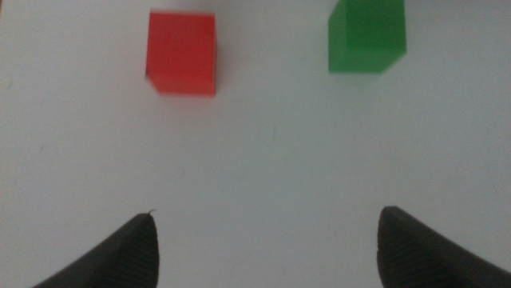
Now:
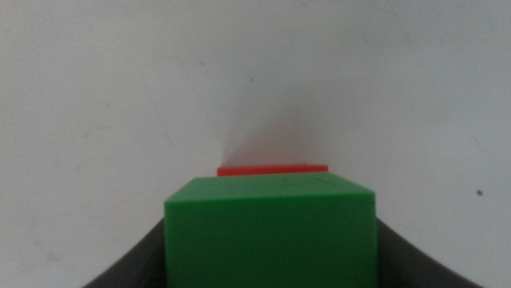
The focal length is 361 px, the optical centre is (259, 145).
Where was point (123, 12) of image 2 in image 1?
[469, 113]
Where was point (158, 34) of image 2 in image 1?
[490, 128]
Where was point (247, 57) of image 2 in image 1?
out of view
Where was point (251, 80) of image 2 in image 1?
out of view
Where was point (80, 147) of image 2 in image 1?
[444, 195]
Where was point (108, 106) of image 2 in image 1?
[460, 170]
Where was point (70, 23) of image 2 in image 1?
[438, 117]
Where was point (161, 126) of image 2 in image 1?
[491, 186]
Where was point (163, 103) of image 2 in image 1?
[492, 171]
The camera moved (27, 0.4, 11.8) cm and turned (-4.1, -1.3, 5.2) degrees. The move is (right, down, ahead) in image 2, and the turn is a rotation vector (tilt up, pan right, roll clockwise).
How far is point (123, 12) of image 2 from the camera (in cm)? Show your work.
Same point in image 1: (469, 113)
Lens distortion: small
With the camera's turn undone = (469, 113) rotated by (4.1, 1.3, -5.2) degrees = (477, 66)
Disparity in x = 477 - 123 = 354 px
Pixels from centre = 477 - 259 = 218 px
Depth = (focal length * move right - pixels from centre * move ahead) / disparity = (361 * 27 - 218 * 11.8) / 354 = (9747 - 2572.4) / 354 = 7174.6 / 354 = 20.3 cm
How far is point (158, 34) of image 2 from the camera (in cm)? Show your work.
Same point in image 1: (490, 128)
Lens distortion: small
With the camera's turn undone = (490, 128) rotated by (4.1, 1.3, -5.2) degrees = (500, 80)
Disparity in x = 500 - 158 = 342 px
Pixels from centre = 500 - 259 = 241 px
Depth = (focal length * move right - pixels from centre * move ahead) / disparity = (361 * 27 - 241 * 11.8) / 342 = (9747 - 2843.8) / 342 = 6903.2 / 342 = 20.2 cm
